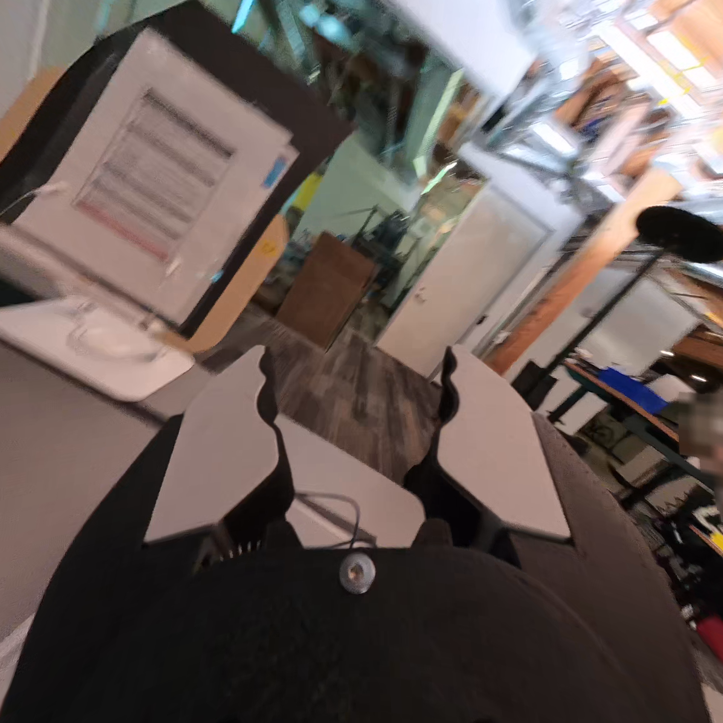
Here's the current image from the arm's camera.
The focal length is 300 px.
The spot at pixel [560, 301] sits 2.59m from the camera.
Between the spot at pixel [120, 0] and the spot at pixel [14, 33], the one more in the foreground is the spot at pixel [14, 33].
Relative to the camera, the spot at pixel [35, 470] sits at a depth of 0.31m.
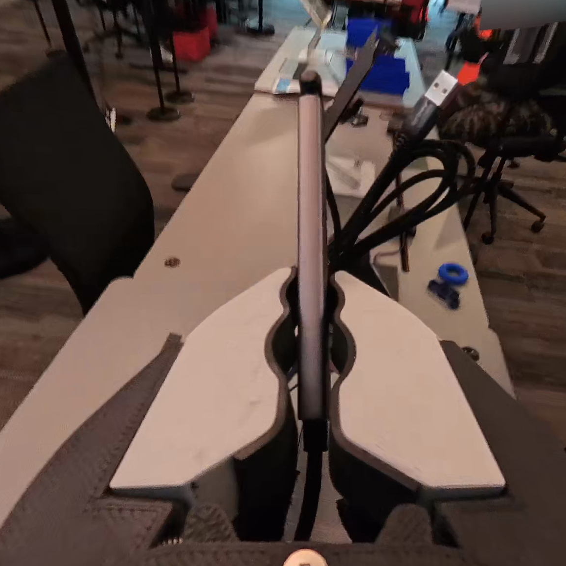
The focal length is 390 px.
The spot at pixel [36, 239] sits 0.82m from the camera.
Between the spot at pixel [110, 29] and the spot at pixel [68, 107], the one more in the foreground is the spot at pixel [68, 107].
Relative to the camera, the spot at pixel [476, 306] sits at a depth of 0.82m.
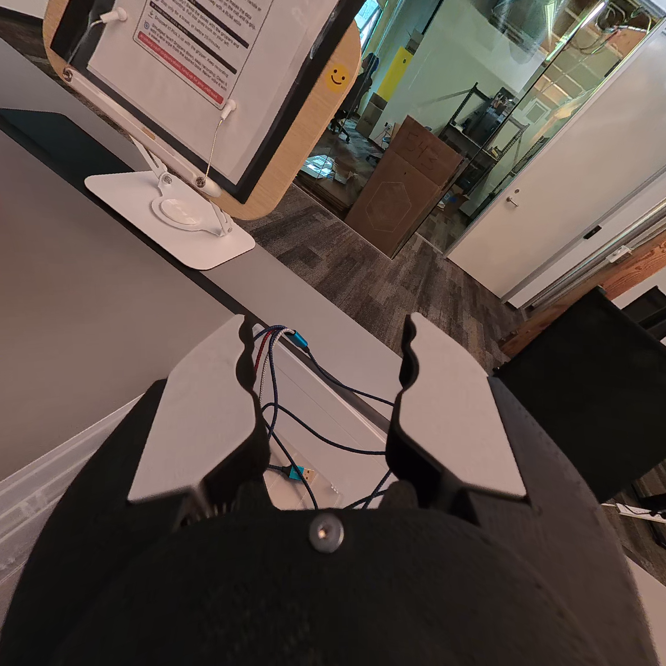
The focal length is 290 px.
The spot at pixel [186, 312] sits 0.38m from the camera.
Between the spot at pixel [324, 526] and the spot at pixel [597, 68], the one more in the foreground is the spot at pixel [324, 526].
Relative to the camera, the spot at pixel [634, 467] sits at a depth of 0.70m.
